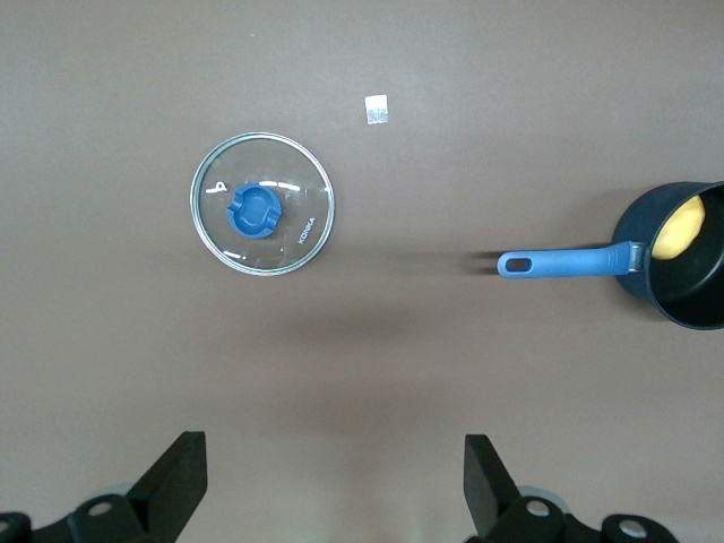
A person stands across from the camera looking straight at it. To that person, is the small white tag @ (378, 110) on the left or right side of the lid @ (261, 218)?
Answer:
left
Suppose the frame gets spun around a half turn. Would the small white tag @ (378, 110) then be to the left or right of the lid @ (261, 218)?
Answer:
left
